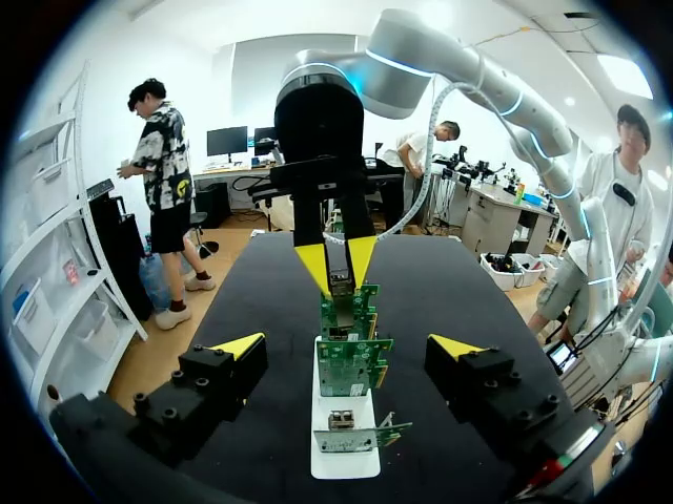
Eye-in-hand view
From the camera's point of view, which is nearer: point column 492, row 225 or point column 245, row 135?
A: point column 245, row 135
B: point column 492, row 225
B
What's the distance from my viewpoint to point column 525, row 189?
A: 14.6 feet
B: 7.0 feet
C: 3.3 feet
B
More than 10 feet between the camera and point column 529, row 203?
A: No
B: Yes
A
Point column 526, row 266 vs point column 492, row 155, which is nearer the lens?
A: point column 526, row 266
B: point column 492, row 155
A
